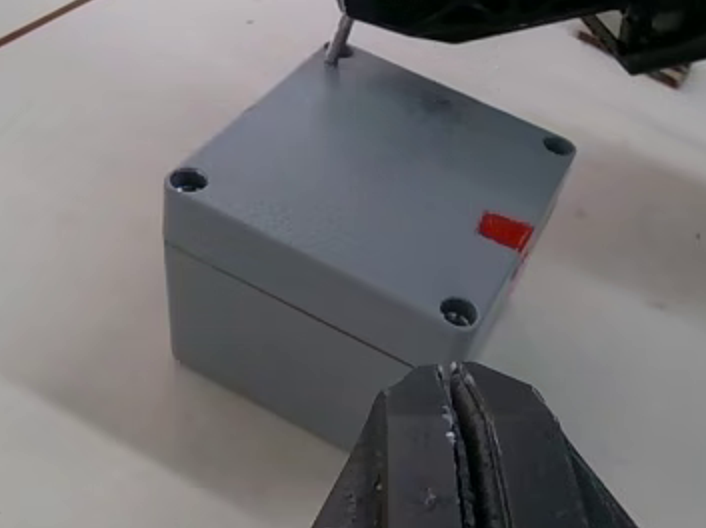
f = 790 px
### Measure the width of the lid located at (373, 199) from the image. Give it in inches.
2.8 inches

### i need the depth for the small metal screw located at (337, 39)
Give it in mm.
199 millimeters

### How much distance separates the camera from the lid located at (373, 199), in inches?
6.8 inches

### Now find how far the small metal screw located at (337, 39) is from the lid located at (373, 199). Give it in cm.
5.3 centimeters

